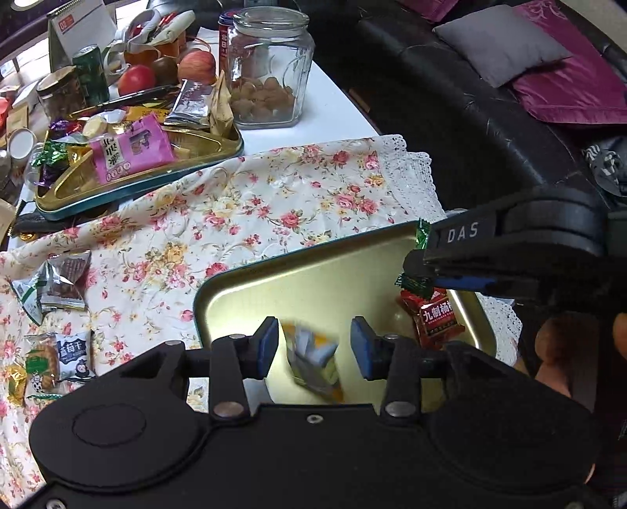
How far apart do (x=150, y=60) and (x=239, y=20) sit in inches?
12.48

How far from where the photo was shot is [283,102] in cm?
40.4

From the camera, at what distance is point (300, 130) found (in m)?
0.441

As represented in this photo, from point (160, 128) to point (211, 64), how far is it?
21.8cm

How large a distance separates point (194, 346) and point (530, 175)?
0.653 metres

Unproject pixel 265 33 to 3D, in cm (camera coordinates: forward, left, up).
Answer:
(29.5, 6.6, 28.9)

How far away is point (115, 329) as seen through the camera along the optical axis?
9.68 inches

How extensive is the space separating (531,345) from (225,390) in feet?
2.676

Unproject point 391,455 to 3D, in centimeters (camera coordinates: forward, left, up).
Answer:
(4.4, -1.4, -3.8)

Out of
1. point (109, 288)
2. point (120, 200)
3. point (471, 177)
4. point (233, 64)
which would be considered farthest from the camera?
point (471, 177)

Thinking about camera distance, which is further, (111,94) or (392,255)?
(111,94)

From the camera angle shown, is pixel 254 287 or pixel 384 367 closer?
pixel 384 367

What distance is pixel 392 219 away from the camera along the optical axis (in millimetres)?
379

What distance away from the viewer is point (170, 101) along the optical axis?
0.338 meters

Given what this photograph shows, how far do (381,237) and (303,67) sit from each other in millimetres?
263

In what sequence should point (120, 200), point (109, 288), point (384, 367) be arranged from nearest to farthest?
point (384, 367) < point (109, 288) < point (120, 200)

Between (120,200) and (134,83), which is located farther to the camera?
(134,83)

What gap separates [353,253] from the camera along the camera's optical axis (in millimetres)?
340

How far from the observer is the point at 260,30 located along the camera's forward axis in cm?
29.1

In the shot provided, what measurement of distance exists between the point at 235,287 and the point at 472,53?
0.929 meters

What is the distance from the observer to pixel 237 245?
319 mm

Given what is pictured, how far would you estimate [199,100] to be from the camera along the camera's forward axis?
35.6 centimetres

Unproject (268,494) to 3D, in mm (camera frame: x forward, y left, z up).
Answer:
(37, 8, -41)
